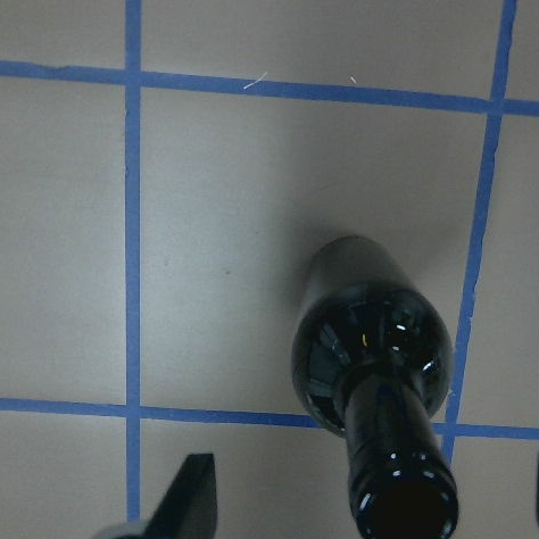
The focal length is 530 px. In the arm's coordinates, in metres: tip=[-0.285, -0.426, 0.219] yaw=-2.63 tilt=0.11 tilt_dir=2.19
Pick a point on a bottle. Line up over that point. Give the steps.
Bottle: at (372, 355)
Spot straight below the gripper: (372, 463)
Error right in the picture ≈ 0.004 m
Error up in the picture ≈ 0.016 m
Picture right, in the arm's axes = (cos(yaw), sin(yaw)) = (cos(-2.63), sin(-2.63)) = (-0.872, -0.490)
Picture up, in the arm's axes = (-sin(yaw), cos(yaw)) = (0.490, -0.872)
Move = error right * picture right + error up * picture up = 0.004 * (-0.872, -0.490) + 0.016 * (0.490, -0.872) = (0.004, -0.016) m
Target = tip + move = (-0.285, -0.426) + (0.004, -0.016) = (-0.281, -0.442) m
Length of the move = sqrt(0.004^2 + (-0.016)^2) = 0.016 m
Lined up before moving (within 0.02 m)? 0.016 < 0.02, so yes
